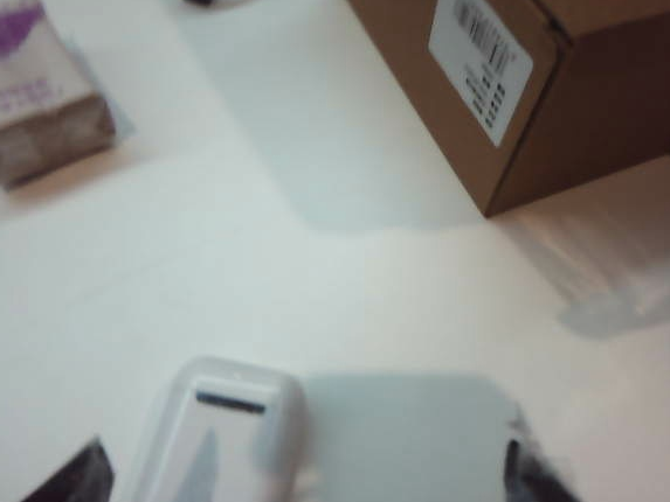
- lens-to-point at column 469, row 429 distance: 0.182 m
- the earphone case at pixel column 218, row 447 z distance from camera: 0.159 m
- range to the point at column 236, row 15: 0.288 m
